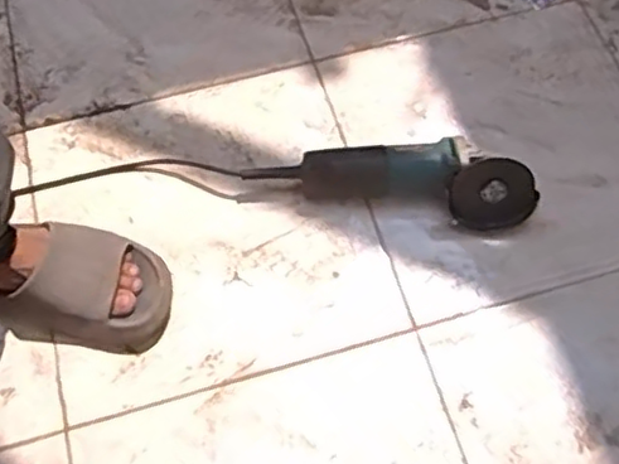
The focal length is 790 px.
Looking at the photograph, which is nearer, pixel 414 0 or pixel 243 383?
pixel 243 383

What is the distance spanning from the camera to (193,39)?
109.1 cm

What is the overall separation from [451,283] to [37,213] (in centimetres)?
51.1

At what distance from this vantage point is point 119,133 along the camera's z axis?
1.027m

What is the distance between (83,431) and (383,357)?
13.28 inches

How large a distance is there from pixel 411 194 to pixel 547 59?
31.9 centimetres

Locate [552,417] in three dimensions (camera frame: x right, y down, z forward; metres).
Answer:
(0.261, 0.198, 0.873)

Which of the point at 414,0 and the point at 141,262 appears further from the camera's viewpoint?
the point at 414,0

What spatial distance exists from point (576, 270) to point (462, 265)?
0.446 feet

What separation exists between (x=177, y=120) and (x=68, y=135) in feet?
0.471

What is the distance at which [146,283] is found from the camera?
2.953 ft

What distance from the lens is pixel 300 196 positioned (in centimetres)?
97.5

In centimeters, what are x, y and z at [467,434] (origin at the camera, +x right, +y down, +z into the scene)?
(16.8, 21.5, 87.0)

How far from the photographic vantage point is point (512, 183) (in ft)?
3.008

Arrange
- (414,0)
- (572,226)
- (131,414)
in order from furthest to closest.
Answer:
(414,0) > (572,226) > (131,414)

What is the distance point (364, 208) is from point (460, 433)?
0.909 feet

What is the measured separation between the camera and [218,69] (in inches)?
42.36

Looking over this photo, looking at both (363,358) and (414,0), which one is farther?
(414,0)

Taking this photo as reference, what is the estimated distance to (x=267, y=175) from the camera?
99.0 cm

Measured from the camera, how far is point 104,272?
2.900ft

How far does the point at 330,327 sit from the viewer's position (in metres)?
0.920

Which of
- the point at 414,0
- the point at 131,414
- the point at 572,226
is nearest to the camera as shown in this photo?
the point at 131,414

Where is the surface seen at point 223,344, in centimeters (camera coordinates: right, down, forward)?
(-9.8, 12.7, 90.7)
